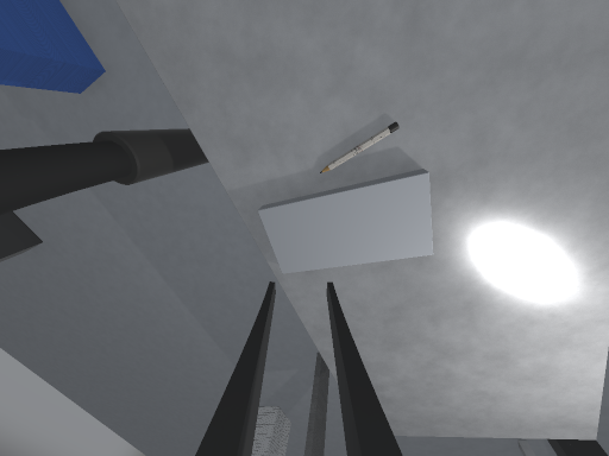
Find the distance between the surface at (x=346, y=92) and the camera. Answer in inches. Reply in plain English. Along the camera's viewing axis, the surface at (x=346, y=92) is 11.1 inches out.
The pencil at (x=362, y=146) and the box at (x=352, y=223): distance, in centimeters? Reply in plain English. The pencil at (x=362, y=146) and the box at (x=352, y=223) sit about 11.4 centimeters from each other.
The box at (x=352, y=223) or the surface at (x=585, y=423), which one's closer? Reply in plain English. The surface at (x=585, y=423) and the box at (x=352, y=223) differ in depth, and the closer of them is the box at (x=352, y=223).
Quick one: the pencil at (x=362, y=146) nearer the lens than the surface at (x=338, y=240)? yes
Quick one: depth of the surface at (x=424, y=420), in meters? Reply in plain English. From the lens, the surface at (x=424, y=420) is about 0.576 meters away.
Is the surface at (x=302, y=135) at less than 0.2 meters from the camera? no
